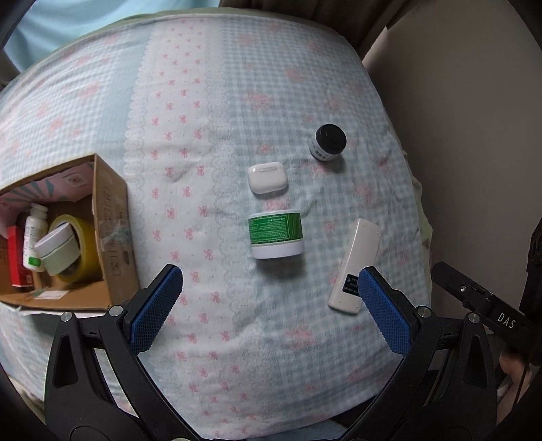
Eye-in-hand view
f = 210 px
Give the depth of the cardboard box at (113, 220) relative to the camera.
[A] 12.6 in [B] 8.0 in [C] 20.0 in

B

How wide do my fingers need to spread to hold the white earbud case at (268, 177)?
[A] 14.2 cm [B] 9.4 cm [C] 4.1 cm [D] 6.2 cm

D

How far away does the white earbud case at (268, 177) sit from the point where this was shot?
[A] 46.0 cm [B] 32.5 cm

B

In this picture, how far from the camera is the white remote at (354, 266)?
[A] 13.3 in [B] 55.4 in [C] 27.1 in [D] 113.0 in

A

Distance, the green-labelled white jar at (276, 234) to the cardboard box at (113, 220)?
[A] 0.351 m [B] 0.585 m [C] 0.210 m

C

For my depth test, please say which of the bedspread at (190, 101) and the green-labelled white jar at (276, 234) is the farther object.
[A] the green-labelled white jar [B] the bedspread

B

